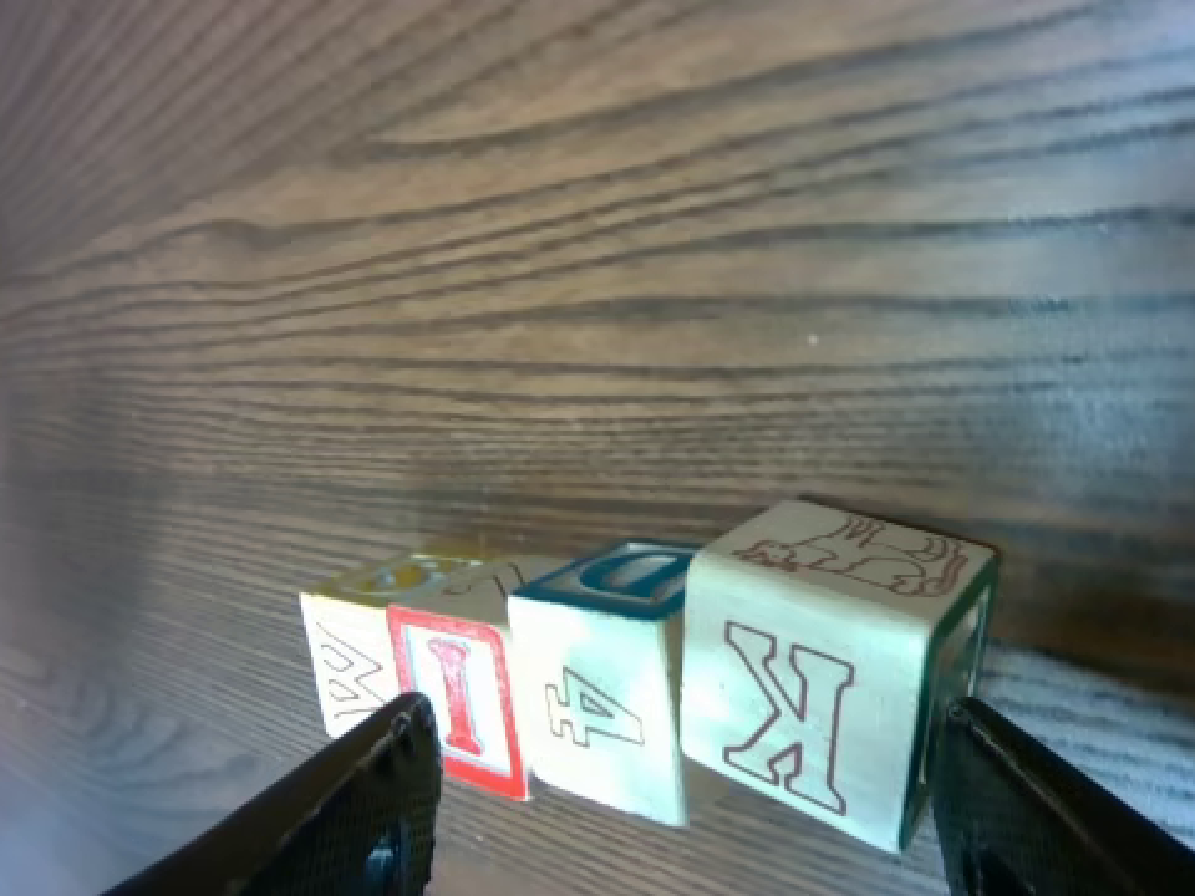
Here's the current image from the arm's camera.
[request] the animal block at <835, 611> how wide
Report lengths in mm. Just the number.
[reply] 31
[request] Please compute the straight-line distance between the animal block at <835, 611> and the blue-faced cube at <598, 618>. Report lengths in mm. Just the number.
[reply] 35
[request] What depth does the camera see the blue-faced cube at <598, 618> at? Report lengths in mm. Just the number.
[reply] 110
